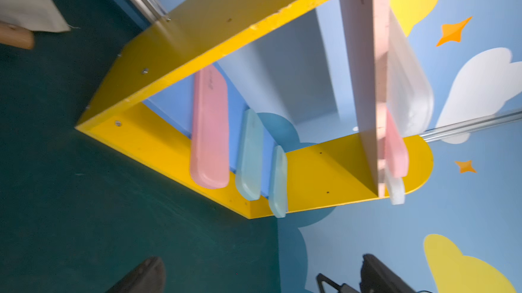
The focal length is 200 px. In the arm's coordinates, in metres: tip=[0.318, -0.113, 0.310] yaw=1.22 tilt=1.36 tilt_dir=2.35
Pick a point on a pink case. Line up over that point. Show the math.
Pink case: pixel (209, 167)
Spot straight below the gripper: (5, 280)
Offset right in the image ≈ 0.101 m
Offset up in the image ≈ 0.133 m
Image right, in the arm's axes = (cos(yaw), sin(yaw)) = (cos(1.22), sin(1.22)) = (0.344, 0.939)
Image up, in the arm's axes = (-sin(yaw), cos(yaw)) = (-0.939, 0.344)
Move = offset right * image right + offset up * image up = 0.101 * (0.344, 0.939) + 0.133 * (-0.939, 0.344) = (-0.090, 0.141) m
Goal = tip + move = (0.318, -0.113) + (-0.090, 0.141) = (0.228, 0.028) m
Length of the move = sqrt((-0.090)^2 + 0.141^2) = 0.167 m
Lined up before the move (within 0.02 m)? 0.167 >= 0.02, so no
